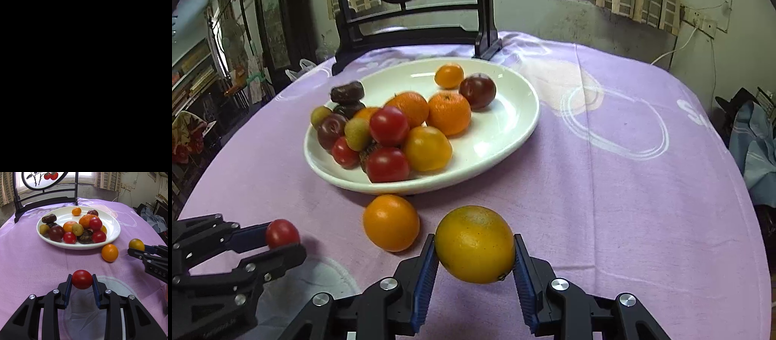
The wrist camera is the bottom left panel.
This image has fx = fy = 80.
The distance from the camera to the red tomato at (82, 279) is 10.1 cm.
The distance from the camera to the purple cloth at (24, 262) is 15.1 cm.
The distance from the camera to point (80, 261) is 16.8 cm.
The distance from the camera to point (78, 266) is 15.9 cm.
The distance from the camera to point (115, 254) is 15.5 cm.
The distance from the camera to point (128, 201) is 86.4 cm.
